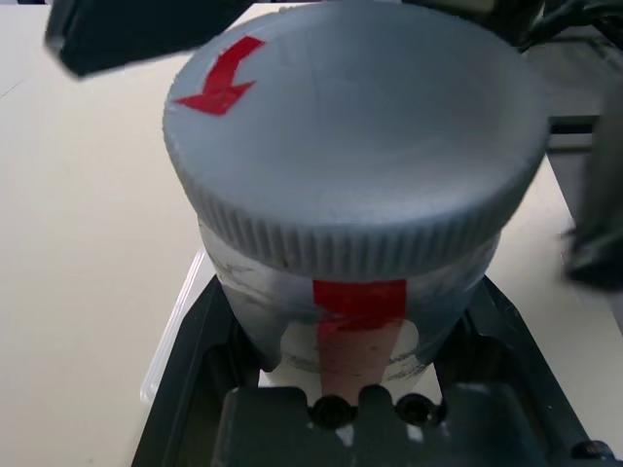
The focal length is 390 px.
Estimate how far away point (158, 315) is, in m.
0.26
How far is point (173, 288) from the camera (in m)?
0.27
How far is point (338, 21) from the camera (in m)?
0.07
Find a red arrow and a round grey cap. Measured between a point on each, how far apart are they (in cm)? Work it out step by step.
Red arrow: pixel (219, 94), depth: about 6.0 cm
Round grey cap: pixel (375, 148), depth: about 5.4 cm
Gap in the image plane: about 2.5 cm
Depth gap = 6.0 - 5.4 = 0.6 cm
Distance = sqrt(gap in the image plane^2 + depth gap^2) = sqrt(2.5^2 + 0.6^2) = 2.6 cm
